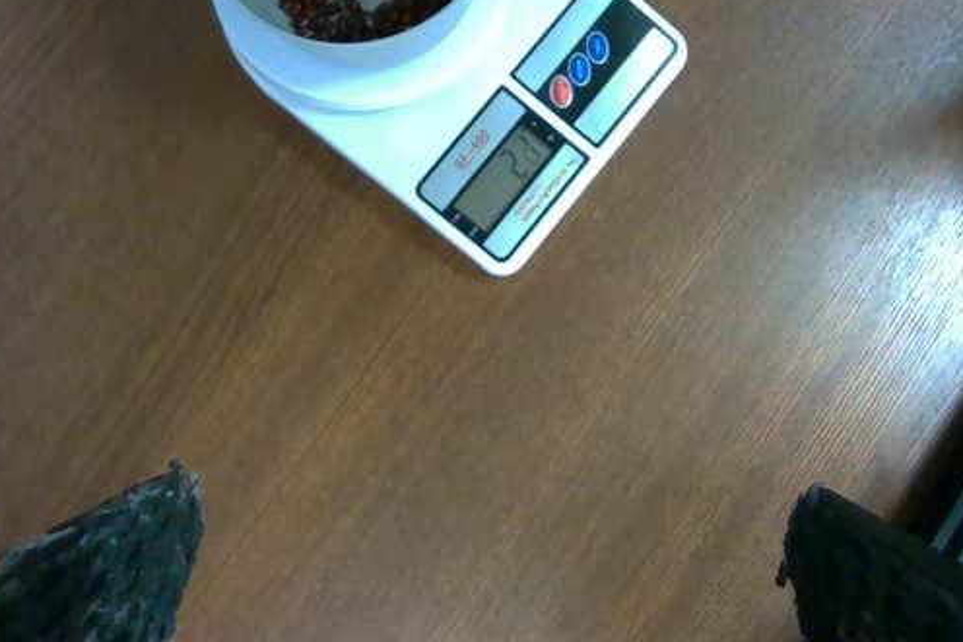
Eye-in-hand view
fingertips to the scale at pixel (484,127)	0.9cm to the left / 1.1cm up / 23.6cm forward.
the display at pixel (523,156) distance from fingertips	23.2cm.
